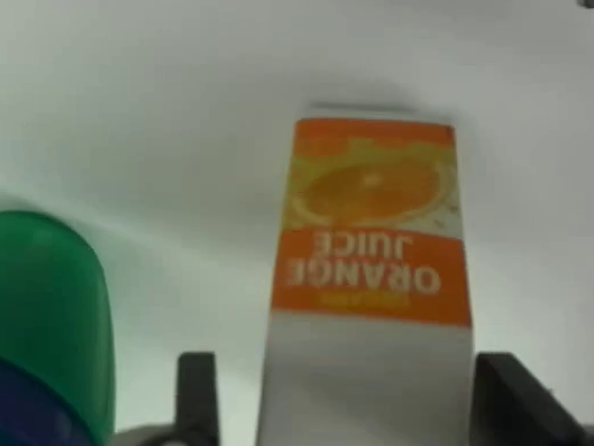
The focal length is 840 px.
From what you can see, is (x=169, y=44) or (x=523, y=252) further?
(x=523, y=252)

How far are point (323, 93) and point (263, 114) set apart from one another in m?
0.016

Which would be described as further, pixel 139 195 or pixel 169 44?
pixel 139 195

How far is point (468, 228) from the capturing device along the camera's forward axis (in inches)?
9.56

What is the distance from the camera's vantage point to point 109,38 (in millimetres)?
217

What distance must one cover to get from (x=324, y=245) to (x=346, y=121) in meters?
0.053

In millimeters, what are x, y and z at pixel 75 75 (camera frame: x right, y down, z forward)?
(-59, -39, 222)

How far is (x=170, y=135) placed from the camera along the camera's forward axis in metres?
0.230

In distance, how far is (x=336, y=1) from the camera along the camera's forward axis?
21.3cm

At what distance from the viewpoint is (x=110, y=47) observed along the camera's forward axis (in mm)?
218

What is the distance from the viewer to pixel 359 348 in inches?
6.28

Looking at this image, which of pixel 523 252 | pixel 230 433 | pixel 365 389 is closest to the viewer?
pixel 365 389

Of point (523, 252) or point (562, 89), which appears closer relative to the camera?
point (562, 89)

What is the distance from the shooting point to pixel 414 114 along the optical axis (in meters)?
0.226

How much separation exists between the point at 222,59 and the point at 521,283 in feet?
0.350

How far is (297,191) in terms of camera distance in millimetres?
191

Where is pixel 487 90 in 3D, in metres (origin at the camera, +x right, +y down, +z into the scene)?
(0.047, -0.033, 0.224)

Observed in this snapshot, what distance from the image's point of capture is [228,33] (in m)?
0.217

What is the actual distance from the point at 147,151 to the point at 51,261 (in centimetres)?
4.0

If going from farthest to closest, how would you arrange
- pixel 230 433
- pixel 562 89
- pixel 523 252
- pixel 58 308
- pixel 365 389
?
pixel 230 433 > pixel 523 252 > pixel 562 89 > pixel 58 308 > pixel 365 389

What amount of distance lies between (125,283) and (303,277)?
9.8cm

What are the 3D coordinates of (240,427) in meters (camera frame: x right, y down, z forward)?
(-0.019, 0.069, 0.279)
